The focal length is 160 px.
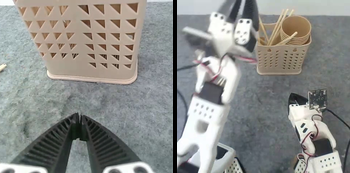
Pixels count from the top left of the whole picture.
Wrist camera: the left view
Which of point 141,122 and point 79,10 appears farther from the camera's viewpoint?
point 141,122

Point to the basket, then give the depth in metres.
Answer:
(91, 39), 0.188 metres

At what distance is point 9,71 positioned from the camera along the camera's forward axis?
0.932 ft

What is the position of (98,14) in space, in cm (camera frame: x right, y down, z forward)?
(1.2, -7.2, 16.3)

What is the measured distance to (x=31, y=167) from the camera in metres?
0.074

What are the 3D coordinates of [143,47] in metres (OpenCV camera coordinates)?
(0.098, -0.067, 0.278)

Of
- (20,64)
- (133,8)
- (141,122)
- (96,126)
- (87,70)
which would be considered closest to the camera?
(96,126)

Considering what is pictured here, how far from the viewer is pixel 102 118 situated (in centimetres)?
20.4

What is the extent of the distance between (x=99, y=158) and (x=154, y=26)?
299 mm

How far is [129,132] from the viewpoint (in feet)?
0.618

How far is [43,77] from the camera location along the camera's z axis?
10.41 inches

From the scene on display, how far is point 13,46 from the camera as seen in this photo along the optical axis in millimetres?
329

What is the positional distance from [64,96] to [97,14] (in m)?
0.119

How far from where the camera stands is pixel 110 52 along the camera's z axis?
196 millimetres

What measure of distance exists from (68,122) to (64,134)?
0.056 feet

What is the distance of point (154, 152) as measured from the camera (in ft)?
0.565

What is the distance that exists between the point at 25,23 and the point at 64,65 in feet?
0.234

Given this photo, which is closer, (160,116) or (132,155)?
(132,155)
